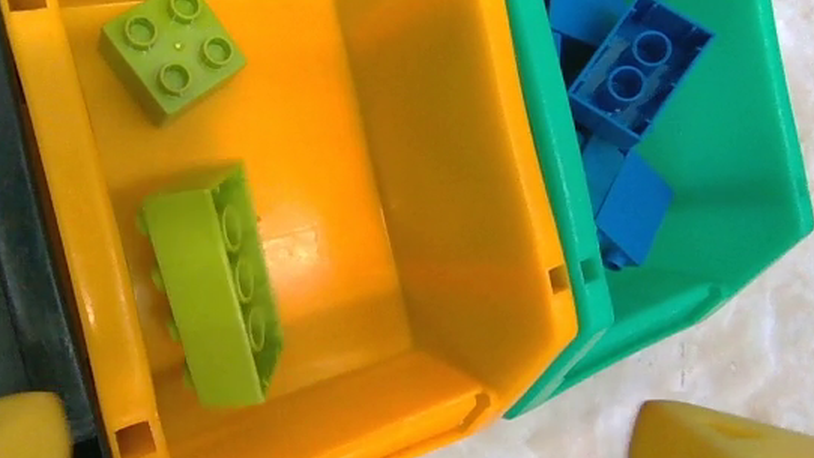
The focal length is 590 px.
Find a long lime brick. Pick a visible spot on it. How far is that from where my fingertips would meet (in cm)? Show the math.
Where the fingertips would meet: pixel (348, 427), depth ≈ 9.4 cm
Long lime brick: pixel (215, 283), depth ≈ 15.6 cm
Forward = object depth - fingertip depth = 15.6 - 9.4 = 6.2 cm
Right of the fingertips ≈ -3.5 cm
Down from the fingertips ≈ -1.6 cm
Total distance = sqrt(forward^2 + right^2 + down^2) = sqrt(6.2^2 + (-3.5)^2 + (-1.6)^2) = 7.3 cm
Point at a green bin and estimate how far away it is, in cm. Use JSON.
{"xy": [736, 170], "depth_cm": 22.6}
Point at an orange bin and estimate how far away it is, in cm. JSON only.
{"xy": [451, 147], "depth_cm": 18.1}
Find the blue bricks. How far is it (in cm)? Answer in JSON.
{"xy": [631, 65], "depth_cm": 21.7}
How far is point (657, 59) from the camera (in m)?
0.218
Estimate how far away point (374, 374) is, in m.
0.213
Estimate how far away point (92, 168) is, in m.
0.114
